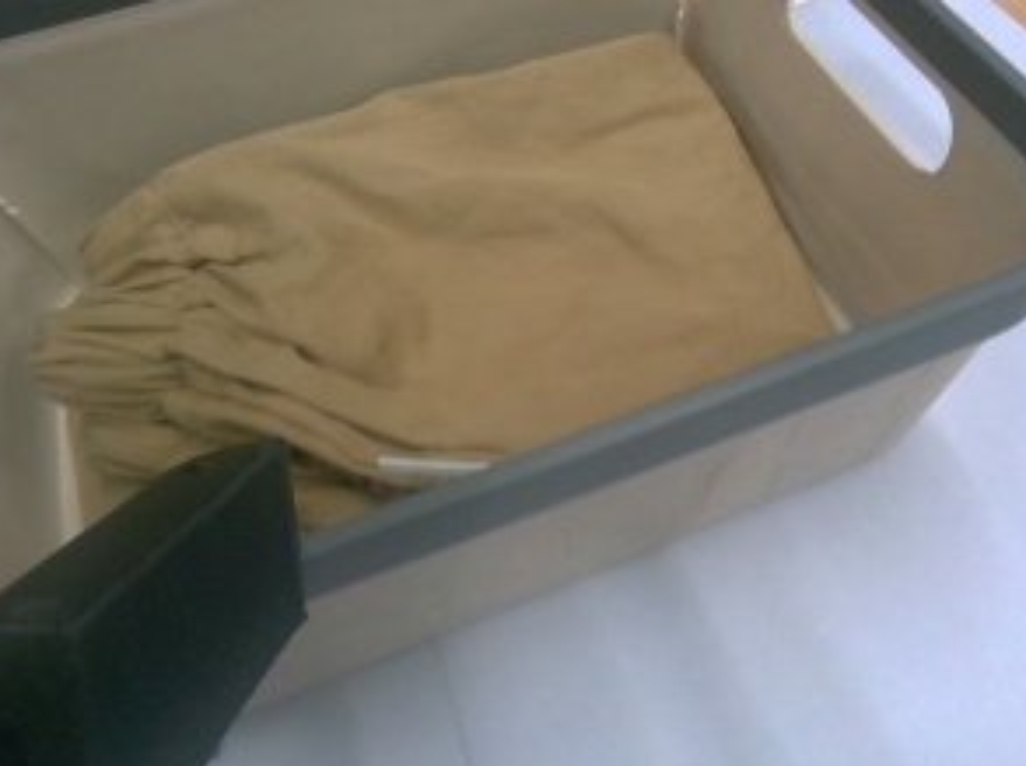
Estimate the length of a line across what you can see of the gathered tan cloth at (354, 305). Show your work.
Physical span ≈ 20.5 cm
Endpoints: (75, 408), (746, 162)
Span in the image = √((746 − 75)² + (408 − 162)²) = 715 px
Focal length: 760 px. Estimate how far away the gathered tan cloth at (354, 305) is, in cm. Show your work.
Distance = focal length × physical span ÷ span in the image = 760 × 20.5 ÷ 715 = 21.8 cm
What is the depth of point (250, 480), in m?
0.079
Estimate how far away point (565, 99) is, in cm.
24.6
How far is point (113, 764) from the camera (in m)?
0.058
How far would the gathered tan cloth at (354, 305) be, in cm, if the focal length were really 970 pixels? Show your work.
Distance = focal length × physical span ÷ span in the image = 970 × 20.5 ÷ 715 = 27.8 cm
